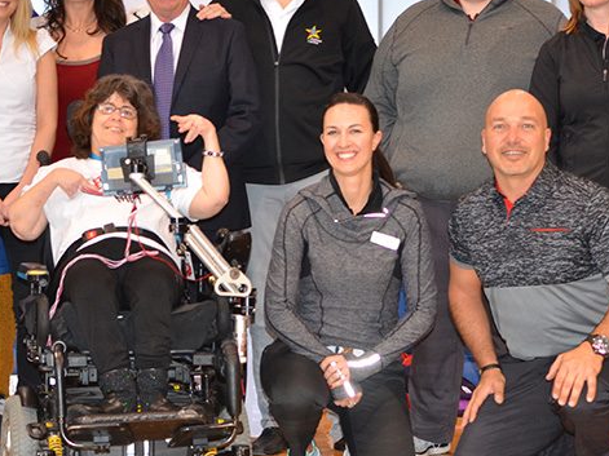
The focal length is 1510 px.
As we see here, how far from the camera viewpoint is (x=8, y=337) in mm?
5097

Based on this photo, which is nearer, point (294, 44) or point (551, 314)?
point (551, 314)

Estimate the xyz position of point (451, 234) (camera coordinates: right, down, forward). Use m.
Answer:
(0.39, 0.02, 4.05)

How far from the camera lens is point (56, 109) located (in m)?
4.75

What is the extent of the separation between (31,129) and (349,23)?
1.06 m

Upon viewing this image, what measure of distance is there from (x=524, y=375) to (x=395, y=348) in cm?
35

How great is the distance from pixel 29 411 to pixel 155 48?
4.40 feet

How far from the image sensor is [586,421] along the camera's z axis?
3753mm

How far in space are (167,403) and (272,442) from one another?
4.08 ft

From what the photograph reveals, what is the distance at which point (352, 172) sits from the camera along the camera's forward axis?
13.0ft

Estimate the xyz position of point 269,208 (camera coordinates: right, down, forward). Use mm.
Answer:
(-109, -60, 4698)

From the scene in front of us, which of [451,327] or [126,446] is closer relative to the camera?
[126,446]

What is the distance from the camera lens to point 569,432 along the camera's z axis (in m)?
3.82

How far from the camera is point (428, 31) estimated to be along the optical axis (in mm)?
4568

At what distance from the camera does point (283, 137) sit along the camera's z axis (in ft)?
15.2

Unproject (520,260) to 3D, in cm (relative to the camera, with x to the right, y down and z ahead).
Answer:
(55, 8, 390)

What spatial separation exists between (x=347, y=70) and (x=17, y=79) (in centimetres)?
104

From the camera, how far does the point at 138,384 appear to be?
3558 millimetres

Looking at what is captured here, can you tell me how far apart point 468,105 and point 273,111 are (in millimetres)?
607

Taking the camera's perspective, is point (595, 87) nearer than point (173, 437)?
No

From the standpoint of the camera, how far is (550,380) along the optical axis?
12.8 feet
